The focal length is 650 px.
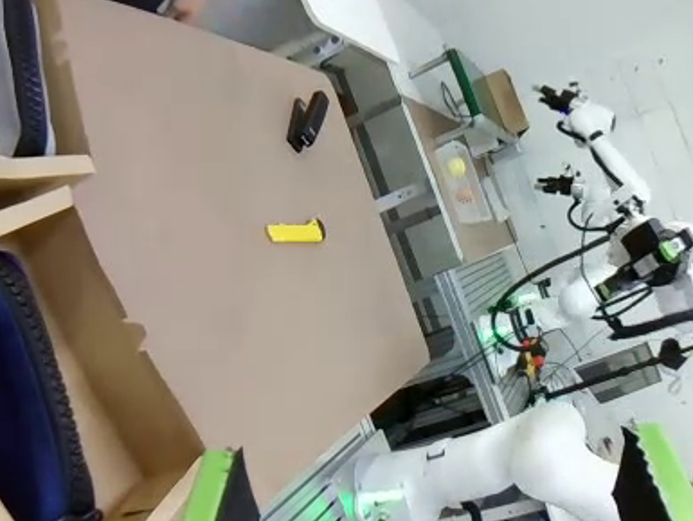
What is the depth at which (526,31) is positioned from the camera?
10.683 ft

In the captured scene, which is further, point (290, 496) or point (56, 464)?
point (290, 496)

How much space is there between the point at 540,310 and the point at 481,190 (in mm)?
474

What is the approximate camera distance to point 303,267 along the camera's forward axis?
91.1 cm

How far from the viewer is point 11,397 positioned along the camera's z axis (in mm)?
359

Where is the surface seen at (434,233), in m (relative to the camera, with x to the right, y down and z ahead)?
(0.423, -0.131, 3.122)

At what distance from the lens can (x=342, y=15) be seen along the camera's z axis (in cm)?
150.1

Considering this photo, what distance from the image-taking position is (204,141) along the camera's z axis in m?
0.795

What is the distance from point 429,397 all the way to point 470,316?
0.712 metres

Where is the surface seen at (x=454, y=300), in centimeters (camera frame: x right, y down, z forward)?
(32.7, 12.0, 195.9)

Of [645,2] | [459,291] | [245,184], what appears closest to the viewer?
[245,184]

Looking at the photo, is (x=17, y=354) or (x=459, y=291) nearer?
(x=17, y=354)

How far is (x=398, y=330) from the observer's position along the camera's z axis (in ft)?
3.670

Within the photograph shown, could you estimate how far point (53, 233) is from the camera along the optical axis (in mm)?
486

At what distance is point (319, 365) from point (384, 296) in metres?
0.288

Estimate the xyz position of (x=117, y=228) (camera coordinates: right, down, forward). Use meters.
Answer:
(-0.224, -0.033, 0.612)

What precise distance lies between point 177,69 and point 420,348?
0.663 meters

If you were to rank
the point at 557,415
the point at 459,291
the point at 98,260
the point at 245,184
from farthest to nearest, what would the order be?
the point at 459,291
the point at 557,415
the point at 245,184
the point at 98,260

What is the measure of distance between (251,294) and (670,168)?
2910 mm

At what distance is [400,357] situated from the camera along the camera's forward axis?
1091 millimetres

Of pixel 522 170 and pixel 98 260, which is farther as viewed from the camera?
pixel 522 170

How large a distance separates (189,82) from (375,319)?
1.579 feet

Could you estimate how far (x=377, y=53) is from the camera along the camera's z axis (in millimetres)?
1636
